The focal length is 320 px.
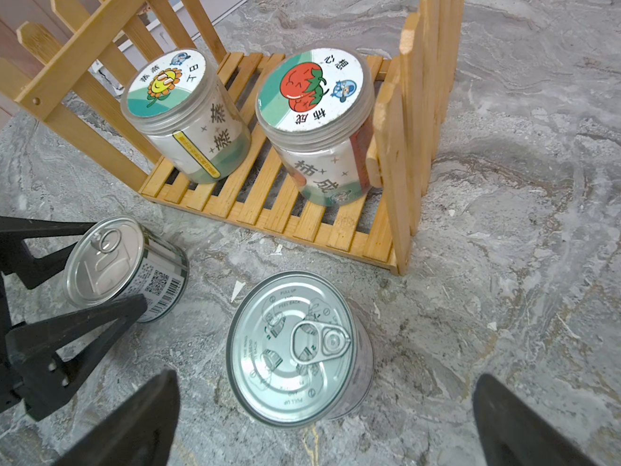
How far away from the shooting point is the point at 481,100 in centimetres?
29.4

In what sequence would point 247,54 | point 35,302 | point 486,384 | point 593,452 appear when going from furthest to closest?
point 247,54
point 35,302
point 593,452
point 486,384

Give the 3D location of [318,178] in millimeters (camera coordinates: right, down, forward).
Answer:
(6, -39, 239)

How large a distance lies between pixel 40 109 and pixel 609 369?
1.438 ft

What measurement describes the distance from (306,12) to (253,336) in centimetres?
43.7

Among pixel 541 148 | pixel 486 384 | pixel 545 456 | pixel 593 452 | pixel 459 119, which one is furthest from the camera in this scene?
pixel 459 119

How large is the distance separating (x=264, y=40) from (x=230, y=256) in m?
0.308

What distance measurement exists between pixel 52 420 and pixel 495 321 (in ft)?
1.241

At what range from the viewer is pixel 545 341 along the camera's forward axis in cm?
20.9

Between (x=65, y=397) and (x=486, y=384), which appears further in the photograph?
(x=65, y=397)

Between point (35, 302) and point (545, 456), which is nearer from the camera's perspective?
point (545, 456)

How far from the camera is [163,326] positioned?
0.305 m

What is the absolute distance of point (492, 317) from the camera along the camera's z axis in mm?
224

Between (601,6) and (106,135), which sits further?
(106,135)

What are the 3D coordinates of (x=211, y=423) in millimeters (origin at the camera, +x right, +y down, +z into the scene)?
(-75, 136, 257)

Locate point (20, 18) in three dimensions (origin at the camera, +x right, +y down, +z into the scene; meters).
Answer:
(-0.522, -0.364, 0.570)

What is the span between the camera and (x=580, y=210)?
0.231 metres

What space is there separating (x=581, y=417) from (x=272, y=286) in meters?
0.201

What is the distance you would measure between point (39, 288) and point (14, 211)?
15.5cm

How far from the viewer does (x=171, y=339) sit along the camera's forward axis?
11.69 inches

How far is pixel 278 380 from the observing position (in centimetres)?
17.4

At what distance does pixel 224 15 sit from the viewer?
0.491 metres

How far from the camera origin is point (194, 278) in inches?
12.40
